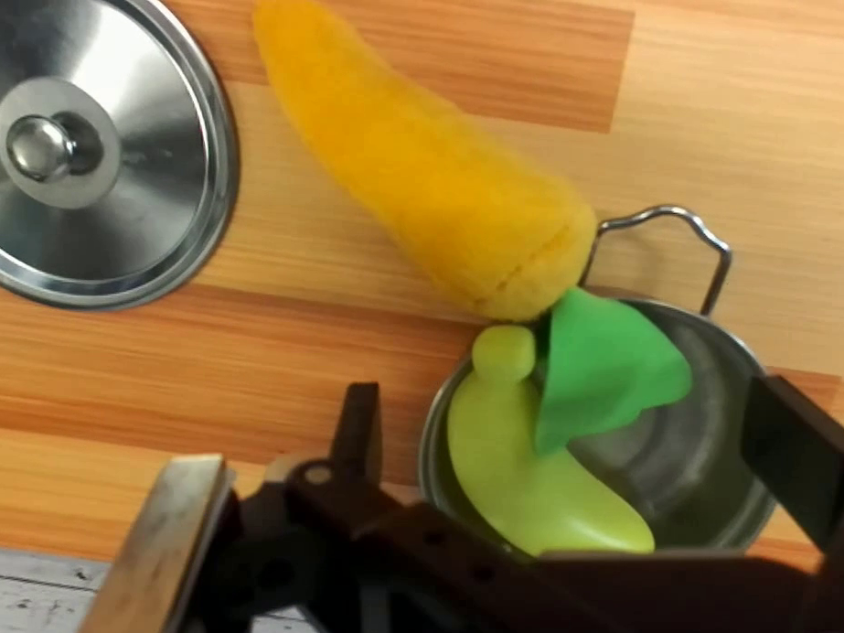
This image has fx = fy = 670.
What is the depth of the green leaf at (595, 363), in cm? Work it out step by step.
Actual size ≈ 4.1 cm
Endpoints: (568, 290), (619, 427)
Size in the image = √((619 - 568)² + (427 - 290)²) = 146 px
Distance = focal length × actual size / size in the image = 670 × 4.1 / 146 = 18.8 cm
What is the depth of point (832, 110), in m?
0.181
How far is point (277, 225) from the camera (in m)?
0.202
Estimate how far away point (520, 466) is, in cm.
18.4
